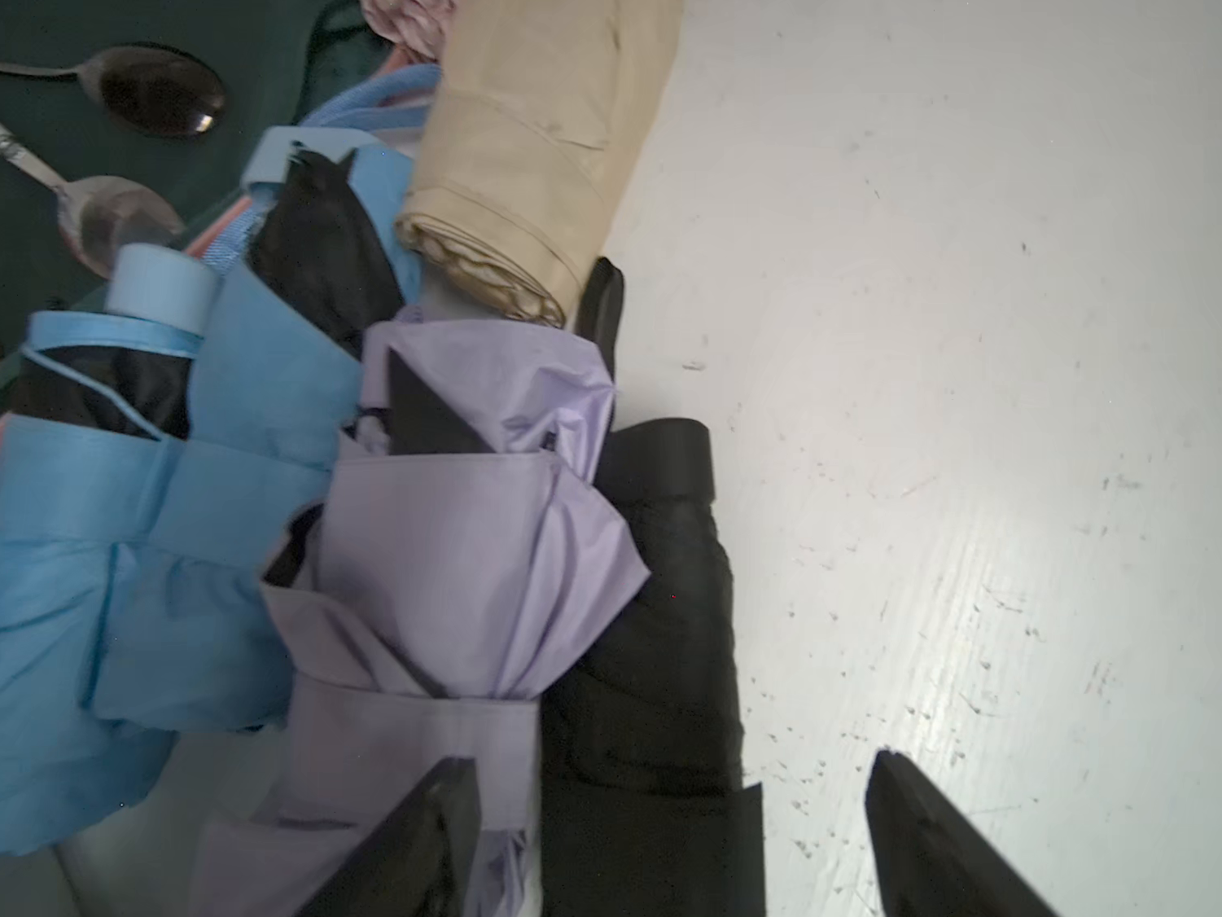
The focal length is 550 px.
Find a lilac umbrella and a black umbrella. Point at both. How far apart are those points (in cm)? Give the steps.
Lilac umbrella: at (458, 531), depth ≈ 13.9 cm
Black umbrella: at (646, 667), depth ≈ 14.4 cm
Difference in the image plane ≈ 5.8 cm
Depth difference = 14.4 - 13.9 = 0.5 cm
Total distance = √(difference in the image plane² + depth difference²) = √(5.8² + 0.5²) = 5.8 cm
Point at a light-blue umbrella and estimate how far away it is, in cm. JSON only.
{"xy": [68, 581], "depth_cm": 15.5}
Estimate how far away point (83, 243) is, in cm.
22.1
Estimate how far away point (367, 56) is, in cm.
22.8
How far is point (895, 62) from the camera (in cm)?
22.3
